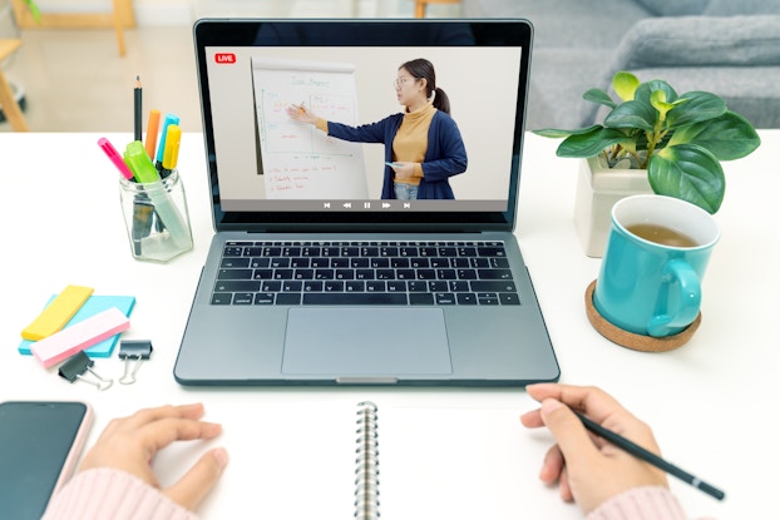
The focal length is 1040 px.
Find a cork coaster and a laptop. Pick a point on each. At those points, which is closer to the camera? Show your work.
Cork coaster: at (631, 336), depth ≈ 85.5 cm
Laptop: at (347, 214), depth ≈ 95.6 cm
Comparison: 85.5 < 95.6
Closer to the camera: cork coaster
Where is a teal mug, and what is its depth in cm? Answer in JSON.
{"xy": [655, 265], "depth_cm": 81.7}
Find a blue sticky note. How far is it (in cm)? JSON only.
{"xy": [89, 312], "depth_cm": 88.1}
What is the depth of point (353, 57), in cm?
90.5
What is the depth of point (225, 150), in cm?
92.6
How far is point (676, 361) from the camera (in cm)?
85.1
